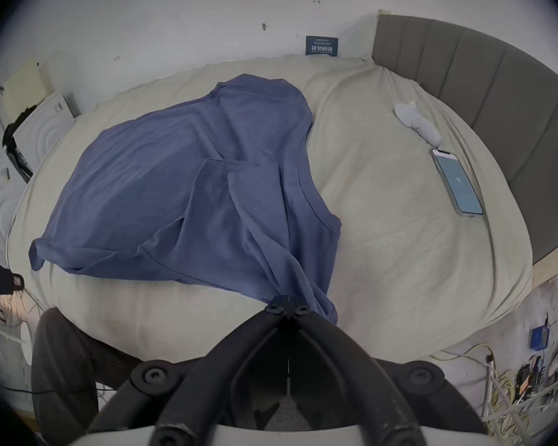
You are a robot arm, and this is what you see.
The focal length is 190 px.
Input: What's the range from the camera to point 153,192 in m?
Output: About 0.255 meters
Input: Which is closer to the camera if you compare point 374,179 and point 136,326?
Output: Point 136,326
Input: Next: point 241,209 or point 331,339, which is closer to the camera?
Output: Point 331,339
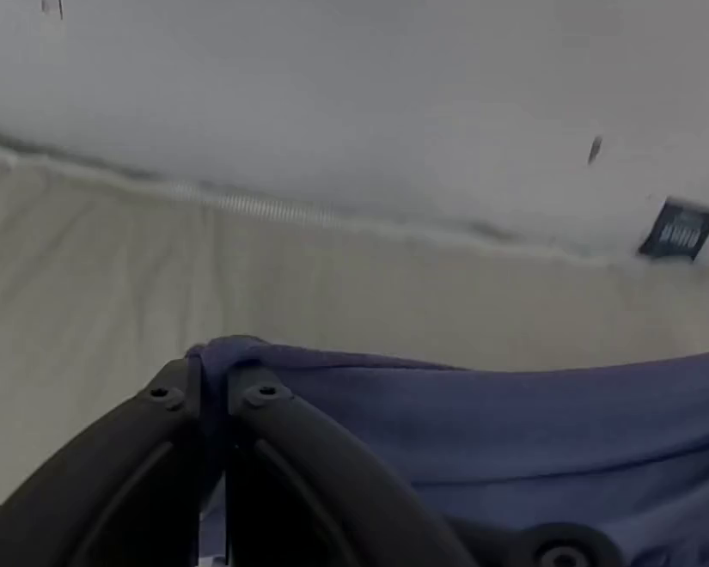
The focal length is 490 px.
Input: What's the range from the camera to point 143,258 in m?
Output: About 0.569 meters
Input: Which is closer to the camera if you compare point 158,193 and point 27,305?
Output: Point 27,305
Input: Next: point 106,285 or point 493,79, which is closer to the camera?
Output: Point 106,285
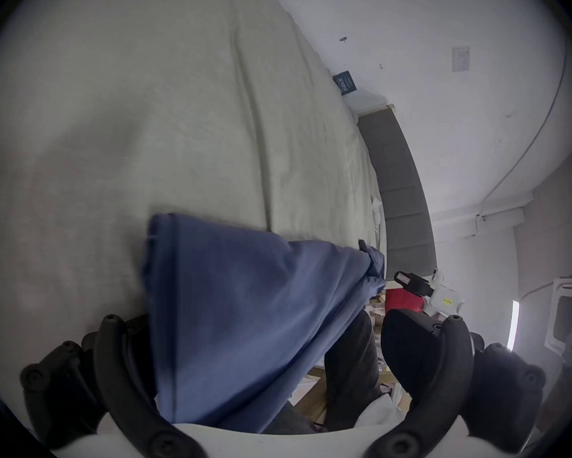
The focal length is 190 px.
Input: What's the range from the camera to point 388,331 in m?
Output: About 0.078 meters
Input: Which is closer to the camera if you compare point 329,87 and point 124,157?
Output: Point 124,157
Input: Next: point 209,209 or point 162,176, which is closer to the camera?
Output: Point 162,176
